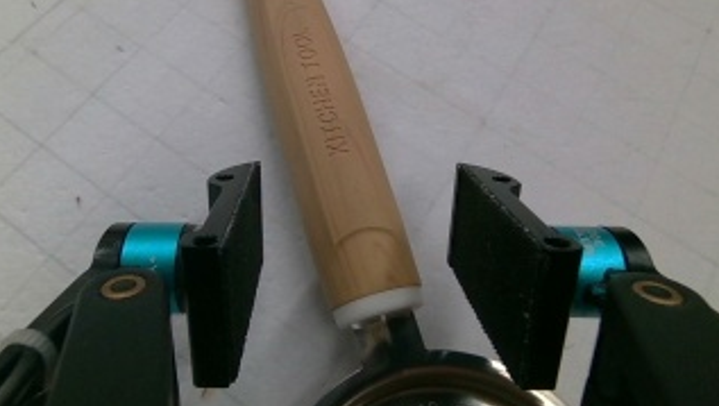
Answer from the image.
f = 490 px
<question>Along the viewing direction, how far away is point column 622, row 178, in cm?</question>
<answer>14.8 cm.</answer>
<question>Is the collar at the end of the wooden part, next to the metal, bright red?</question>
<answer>No, it's white.</answer>
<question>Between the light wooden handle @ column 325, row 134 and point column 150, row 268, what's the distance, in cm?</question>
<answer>5.5 cm.</answer>
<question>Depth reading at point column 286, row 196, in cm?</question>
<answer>12.8 cm.</answer>
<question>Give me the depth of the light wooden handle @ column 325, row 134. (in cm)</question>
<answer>11.4 cm.</answer>
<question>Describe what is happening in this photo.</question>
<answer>A gripper's two black jaws are open on either side of a kitchen utensil lying on a pale surface marked with faint lines. The utensil has a wooden handle, and its shiny metal end is partly cut off at the bottom of the view.</answer>
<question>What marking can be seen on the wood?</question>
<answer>Engraved lettering</answer>
